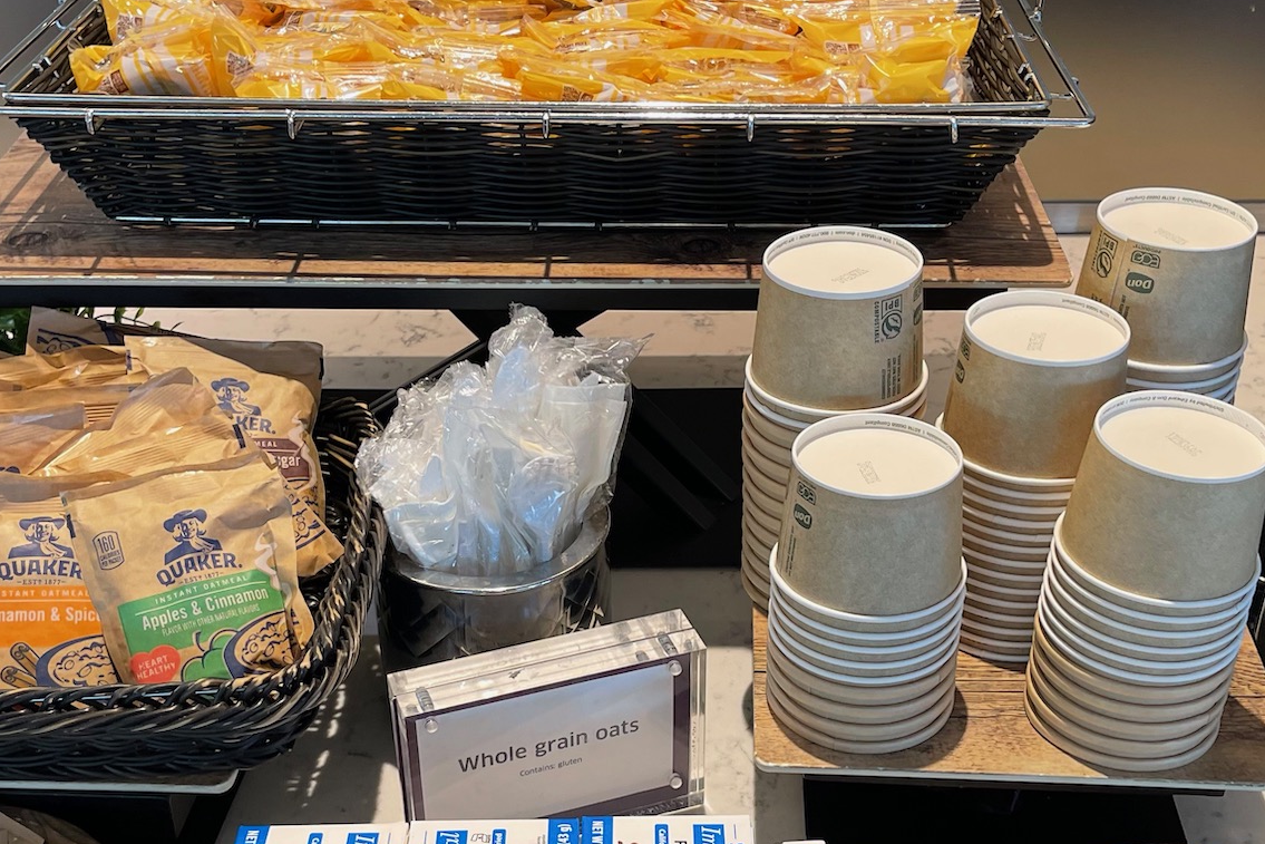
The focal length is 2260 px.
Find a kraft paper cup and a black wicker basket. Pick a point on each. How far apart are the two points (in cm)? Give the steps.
Kraft paper cup: pixel (1170, 496), depth ≈ 89.9 cm
Black wicker basket: pixel (535, 142), depth ≈ 107.7 cm
Gap in the image plane ≈ 31.0 cm
Depth gap = 107.7 − 89.9 = 17.8 cm
Distance = √(gap in the image plane² + depth gap²) = √(31.0² + 17.8²) = 35.7 cm
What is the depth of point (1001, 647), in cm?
103.8
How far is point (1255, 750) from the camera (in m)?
0.981
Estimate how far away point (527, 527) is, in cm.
105.4
